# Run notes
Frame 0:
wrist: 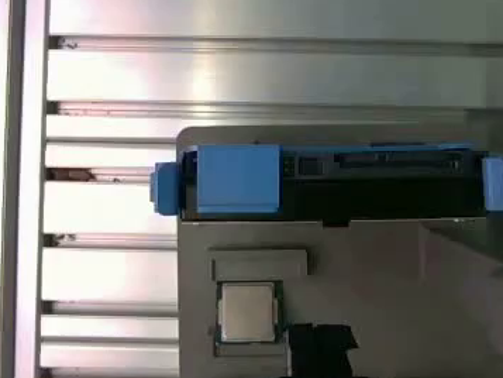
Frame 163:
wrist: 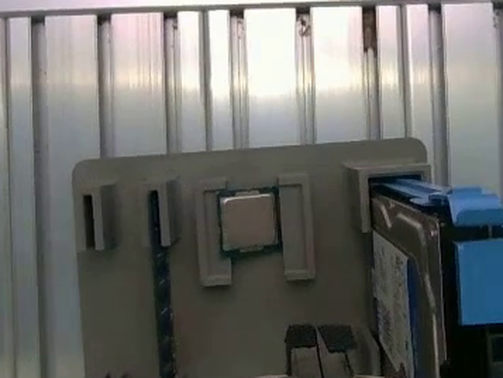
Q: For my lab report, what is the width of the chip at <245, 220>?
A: ~32 millimetres
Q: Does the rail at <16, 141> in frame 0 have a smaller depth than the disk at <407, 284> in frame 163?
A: no
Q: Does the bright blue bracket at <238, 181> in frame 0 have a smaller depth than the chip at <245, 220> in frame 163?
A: yes
